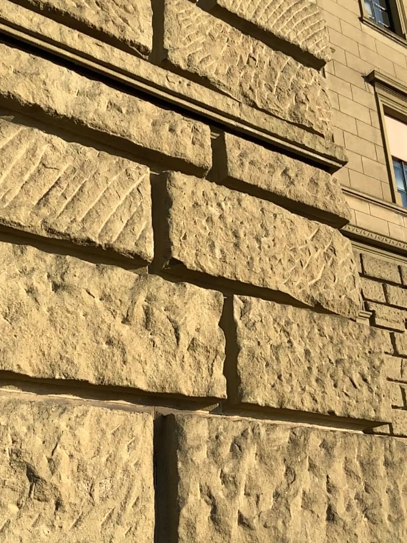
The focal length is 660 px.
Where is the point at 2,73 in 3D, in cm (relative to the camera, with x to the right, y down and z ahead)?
(-72, -71, 237)

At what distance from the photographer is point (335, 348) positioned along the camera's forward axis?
2.80 meters

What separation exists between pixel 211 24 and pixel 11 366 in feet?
6.82

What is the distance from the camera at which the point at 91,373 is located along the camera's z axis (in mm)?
2127

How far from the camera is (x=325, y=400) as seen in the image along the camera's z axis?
8.64 ft

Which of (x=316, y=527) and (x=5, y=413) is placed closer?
(x=5, y=413)

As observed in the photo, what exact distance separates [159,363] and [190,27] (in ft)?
5.62

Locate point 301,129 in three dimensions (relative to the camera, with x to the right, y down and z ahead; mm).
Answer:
(504, -732, 3386)

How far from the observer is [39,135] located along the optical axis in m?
2.42

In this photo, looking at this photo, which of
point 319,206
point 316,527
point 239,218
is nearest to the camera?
point 316,527

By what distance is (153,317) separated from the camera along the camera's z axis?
2350 millimetres

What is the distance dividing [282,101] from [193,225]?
1.09 meters

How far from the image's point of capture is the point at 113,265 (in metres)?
2.37

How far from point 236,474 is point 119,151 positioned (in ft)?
4.30

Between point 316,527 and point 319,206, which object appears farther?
point 319,206

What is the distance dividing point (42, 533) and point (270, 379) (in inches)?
40.6

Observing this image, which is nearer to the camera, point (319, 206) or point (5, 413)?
point (5, 413)

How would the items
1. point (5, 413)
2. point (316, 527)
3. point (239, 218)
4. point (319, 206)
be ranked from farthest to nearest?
point (319, 206)
point (239, 218)
point (316, 527)
point (5, 413)

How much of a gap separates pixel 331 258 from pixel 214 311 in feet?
2.72

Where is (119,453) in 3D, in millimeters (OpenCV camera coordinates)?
(-267, 577, 2082)

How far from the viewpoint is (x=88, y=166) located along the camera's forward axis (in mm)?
2485

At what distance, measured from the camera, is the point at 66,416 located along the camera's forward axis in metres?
2.00

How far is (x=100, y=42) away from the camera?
2740 mm
